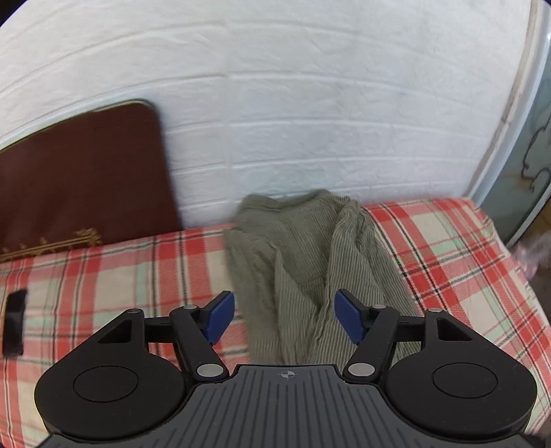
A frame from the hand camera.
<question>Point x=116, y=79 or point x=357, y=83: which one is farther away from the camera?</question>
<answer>point x=357, y=83</answer>
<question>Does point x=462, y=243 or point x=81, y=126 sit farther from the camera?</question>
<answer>point x=462, y=243</answer>
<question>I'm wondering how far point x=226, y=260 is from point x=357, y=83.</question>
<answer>about 355 mm</answer>
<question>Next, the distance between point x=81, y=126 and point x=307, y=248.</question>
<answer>about 397 mm</answer>
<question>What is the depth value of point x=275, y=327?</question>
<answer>about 325 mm</answer>
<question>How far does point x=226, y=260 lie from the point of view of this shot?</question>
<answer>about 404 mm</answer>
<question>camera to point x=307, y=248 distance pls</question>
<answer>about 415 mm</answer>
